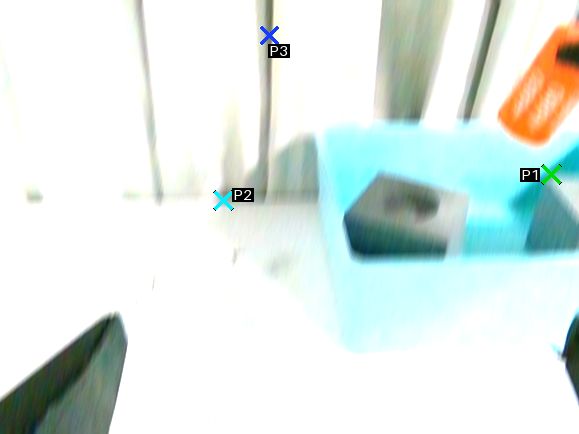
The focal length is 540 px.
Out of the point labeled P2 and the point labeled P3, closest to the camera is the point labeled P3.
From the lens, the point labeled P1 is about 61.6 cm away.
